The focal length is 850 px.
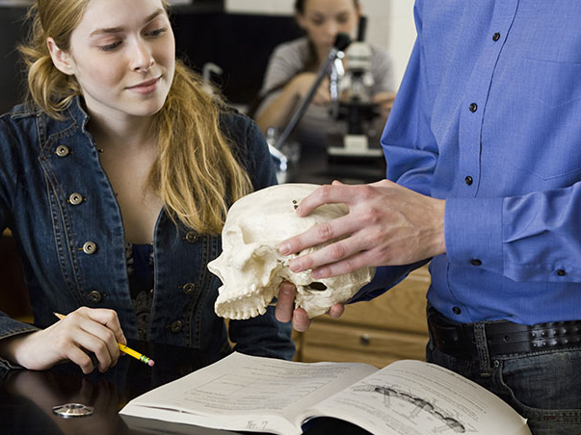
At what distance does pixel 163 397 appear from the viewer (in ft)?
3.81

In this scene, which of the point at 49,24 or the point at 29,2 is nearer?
the point at 49,24

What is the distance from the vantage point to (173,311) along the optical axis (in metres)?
1.63

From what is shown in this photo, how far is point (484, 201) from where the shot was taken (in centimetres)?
121

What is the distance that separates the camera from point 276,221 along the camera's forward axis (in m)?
1.27

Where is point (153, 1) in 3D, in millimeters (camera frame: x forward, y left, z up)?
(1598, 259, 410)

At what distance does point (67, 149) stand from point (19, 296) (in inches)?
23.9

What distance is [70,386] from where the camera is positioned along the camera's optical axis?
4.09 ft

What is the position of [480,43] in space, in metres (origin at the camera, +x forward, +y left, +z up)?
(1.39, -0.31, 0.28)

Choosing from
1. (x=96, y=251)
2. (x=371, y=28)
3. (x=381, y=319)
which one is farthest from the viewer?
(x=371, y=28)

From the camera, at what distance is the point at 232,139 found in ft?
5.84

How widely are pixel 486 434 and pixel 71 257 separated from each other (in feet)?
2.83

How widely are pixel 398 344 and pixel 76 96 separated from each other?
5.12ft

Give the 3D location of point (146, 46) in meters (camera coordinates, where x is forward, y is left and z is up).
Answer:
(1.58, 0.27, 0.32)

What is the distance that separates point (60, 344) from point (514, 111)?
2.58ft

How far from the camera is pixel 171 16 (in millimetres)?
3808

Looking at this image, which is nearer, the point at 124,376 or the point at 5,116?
the point at 124,376

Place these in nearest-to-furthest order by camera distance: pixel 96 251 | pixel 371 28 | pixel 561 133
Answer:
pixel 561 133
pixel 96 251
pixel 371 28

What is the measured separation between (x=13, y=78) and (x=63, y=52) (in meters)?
1.91

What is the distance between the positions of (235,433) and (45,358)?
15.4 inches

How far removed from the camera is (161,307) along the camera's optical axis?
162 centimetres

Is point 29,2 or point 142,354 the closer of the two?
point 142,354

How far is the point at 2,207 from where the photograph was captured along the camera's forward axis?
162 cm
